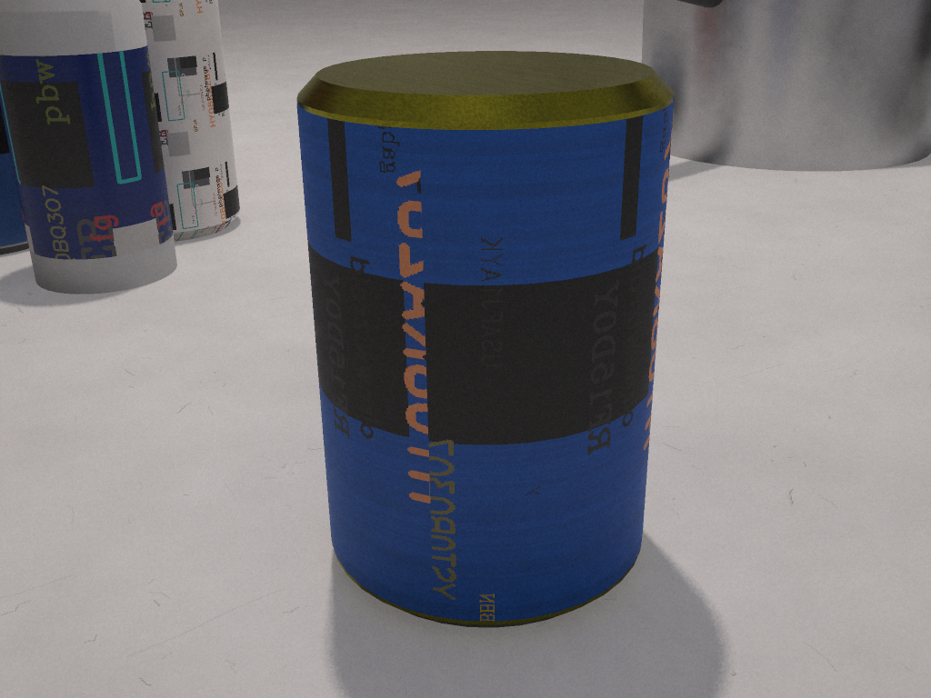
Prompt: Am I right that the surface at <735, 277> is closer to the camera than the surface at <510, 524>, or not? (Y/N)
Response: N

Prompt: Looking at this photo, what's the depth of the can at <485, 322>? In cm, please. Roughly is fine.
Response: 17 cm

Prompt: distance camera the surface at <23, 609>
In cm, please. Roughly is fine.
Response: 21 cm

Prompt: Taking 9.9 cm as the threshold, is the surface at <894, 695> beyond it from the camera? (Y/N)
Response: Y

Prompt: Calculate the distance from the surface at <921, 646> to the surface at <510, 524>. In cm, please. Roughly is fine.
Response: 9 cm

Prompt: What is the true 3D distance from the can at <485, 322> to the surface at <894, 695>? In cm, please. Roughly is fine.
Response: 11 cm

